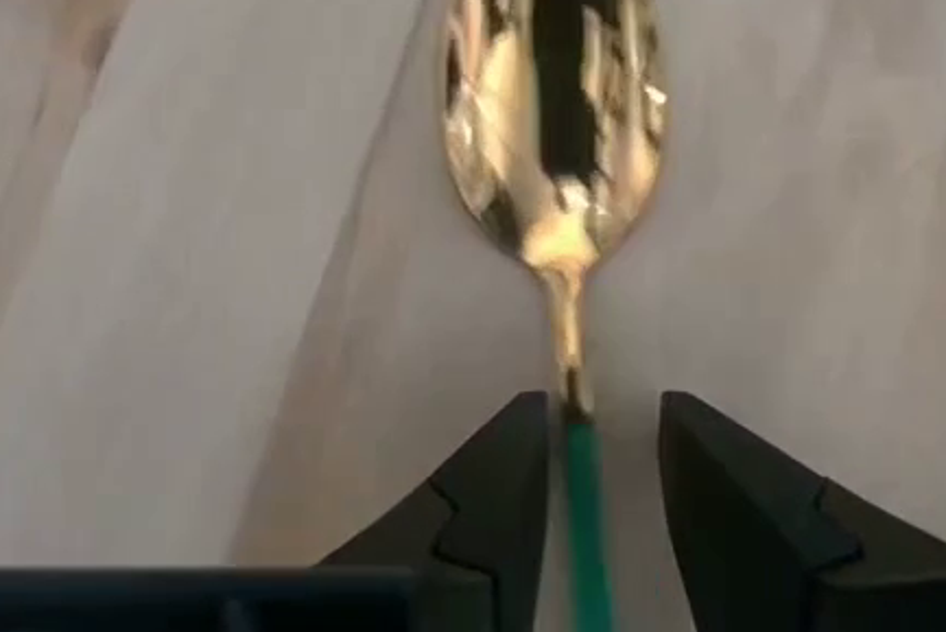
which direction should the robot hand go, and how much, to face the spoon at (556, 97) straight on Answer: left by 0.9 centimetres and up by 4.7 centimetres
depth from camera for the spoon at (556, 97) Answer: approx. 10.3 centimetres
